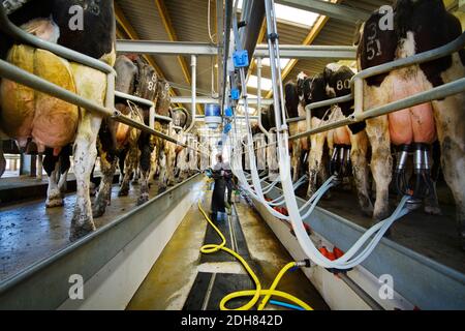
**Question:** Find the depth of the overhead pipe @ 259,95. Use m.
**Answer:** 4.66 meters.

**Question:** What would the overhead pipe @ 259,95 measure tip to tip? Use m.
**Answer:** 1.49 meters.

